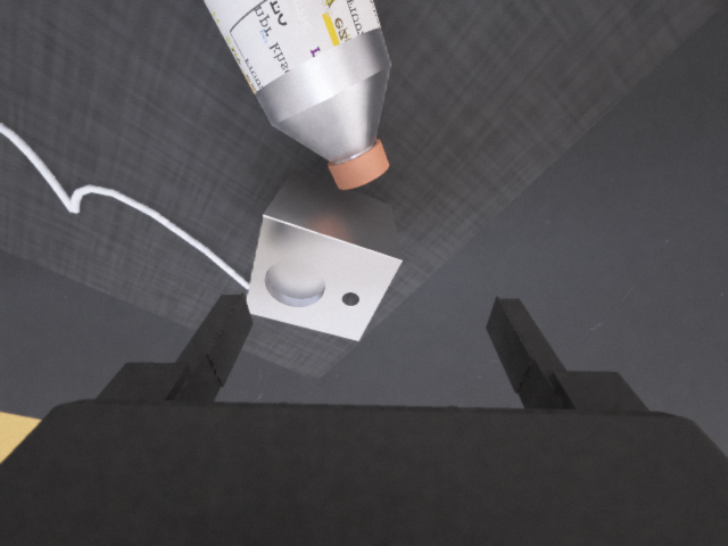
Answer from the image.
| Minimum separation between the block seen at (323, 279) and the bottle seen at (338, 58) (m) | 0.010 metres |
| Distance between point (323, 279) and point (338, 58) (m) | 0.097 metres |
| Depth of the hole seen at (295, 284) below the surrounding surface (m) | 0.007 metres |
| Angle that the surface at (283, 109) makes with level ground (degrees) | 33° |
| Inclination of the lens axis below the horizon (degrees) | 55° |
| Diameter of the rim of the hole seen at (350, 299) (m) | 0.010 metres |
